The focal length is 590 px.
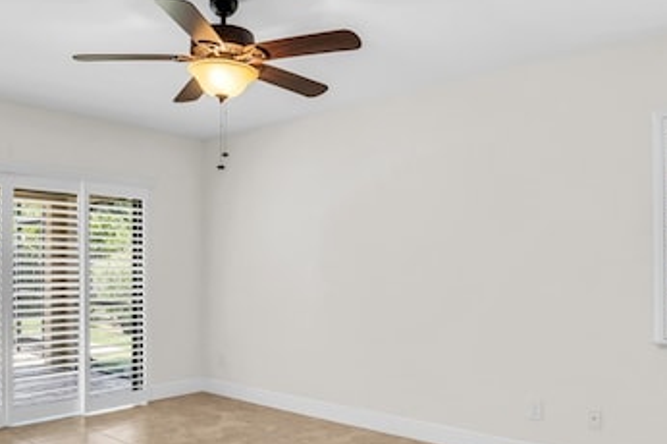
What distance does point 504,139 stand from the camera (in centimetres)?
424

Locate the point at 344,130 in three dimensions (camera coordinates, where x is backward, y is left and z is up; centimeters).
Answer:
(-517, -8, 77)

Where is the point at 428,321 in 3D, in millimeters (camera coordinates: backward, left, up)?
(-4524, -714, -761)

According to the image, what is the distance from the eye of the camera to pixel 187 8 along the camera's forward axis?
7.82ft

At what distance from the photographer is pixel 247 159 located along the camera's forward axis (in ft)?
19.5

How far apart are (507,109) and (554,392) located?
1.92 metres

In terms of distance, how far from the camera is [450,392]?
4.36 m

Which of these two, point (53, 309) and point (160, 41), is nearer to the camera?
point (160, 41)

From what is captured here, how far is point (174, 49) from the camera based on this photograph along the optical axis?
3.70m

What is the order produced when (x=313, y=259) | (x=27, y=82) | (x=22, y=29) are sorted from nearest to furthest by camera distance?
(x=22, y=29) → (x=27, y=82) → (x=313, y=259)

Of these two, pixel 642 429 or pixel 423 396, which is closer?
pixel 642 429

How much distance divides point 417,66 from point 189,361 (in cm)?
373

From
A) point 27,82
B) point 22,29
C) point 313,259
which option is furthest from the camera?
point 313,259

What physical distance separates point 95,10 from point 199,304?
11.9 feet

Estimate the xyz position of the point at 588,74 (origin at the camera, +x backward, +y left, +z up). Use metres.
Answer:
(-3.92, -1.59, 0.91)

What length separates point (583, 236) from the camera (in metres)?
3.87

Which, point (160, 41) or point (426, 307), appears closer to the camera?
point (160, 41)

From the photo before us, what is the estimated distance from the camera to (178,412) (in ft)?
17.1

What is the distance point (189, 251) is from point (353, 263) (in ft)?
6.56

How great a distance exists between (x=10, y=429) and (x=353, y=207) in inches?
132

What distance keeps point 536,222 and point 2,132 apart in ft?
13.6

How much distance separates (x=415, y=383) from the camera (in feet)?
14.9

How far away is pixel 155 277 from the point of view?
5.75m
